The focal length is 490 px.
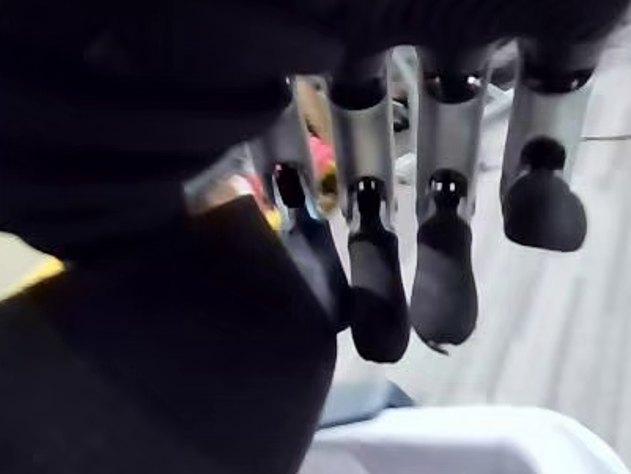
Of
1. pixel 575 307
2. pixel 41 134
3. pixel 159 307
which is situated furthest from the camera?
pixel 575 307

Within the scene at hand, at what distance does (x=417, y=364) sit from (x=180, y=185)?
40.13 inches

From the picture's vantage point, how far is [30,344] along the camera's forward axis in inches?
3.36

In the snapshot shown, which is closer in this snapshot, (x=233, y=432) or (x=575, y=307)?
(x=233, y=432)

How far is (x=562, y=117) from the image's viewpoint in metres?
0.10

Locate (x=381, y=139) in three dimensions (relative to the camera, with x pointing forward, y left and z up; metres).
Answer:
(0.127, -0.017, 0.025)

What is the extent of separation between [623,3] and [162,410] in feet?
0.30

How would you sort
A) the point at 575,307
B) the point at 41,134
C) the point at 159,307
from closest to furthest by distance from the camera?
1. the point at 41,134
2. the point at 159,307
3. the point at 575,307

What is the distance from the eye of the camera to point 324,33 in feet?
0.22

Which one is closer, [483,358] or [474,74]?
[474,74]

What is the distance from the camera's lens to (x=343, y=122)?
0.385 ft

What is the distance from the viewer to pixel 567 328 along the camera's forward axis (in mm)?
858

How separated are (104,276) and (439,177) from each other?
0.263 feet

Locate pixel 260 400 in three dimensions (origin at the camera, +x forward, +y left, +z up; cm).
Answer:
(7.7, 0.9, -2.6)

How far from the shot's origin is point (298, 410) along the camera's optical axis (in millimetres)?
80

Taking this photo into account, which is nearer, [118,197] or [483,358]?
[118,197]

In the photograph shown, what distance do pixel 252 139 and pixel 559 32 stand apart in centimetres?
4.9

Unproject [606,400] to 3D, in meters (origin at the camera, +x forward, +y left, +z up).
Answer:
(0.702, -0.439, -0.247)

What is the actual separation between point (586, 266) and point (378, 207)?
94.4 centimetres

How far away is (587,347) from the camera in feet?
2.62

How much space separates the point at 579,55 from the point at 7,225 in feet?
0.33

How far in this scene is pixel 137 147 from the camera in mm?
69

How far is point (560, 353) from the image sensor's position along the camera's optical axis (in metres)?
0.82
